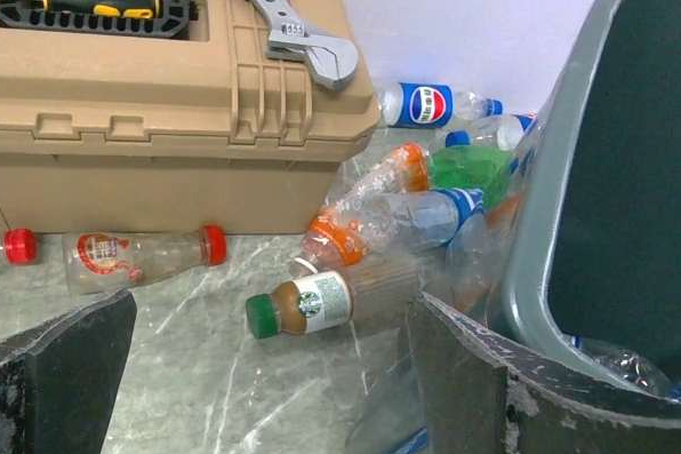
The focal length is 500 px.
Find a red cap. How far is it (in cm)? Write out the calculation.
Location: (215, 246)
Opposite edges: (214, 226), (217, 265)
Span in the image = √((217 - 214)² + (265 - 226)²) = 39 px
Physical span ≈ 3.9 cm
Distance = focal length · physical span / span in the image = 500 · 3.9 / 39 = 50.0 cm
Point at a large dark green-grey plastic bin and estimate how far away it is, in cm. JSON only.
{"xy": [674, 192], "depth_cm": 36.5}
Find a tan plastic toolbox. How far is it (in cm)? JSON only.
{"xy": [91, 112], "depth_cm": 34.9}
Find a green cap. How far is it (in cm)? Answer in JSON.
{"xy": [263, 317], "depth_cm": 44.8}
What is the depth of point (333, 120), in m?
0.389
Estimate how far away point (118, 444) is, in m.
0.404
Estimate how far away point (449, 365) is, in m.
0.109
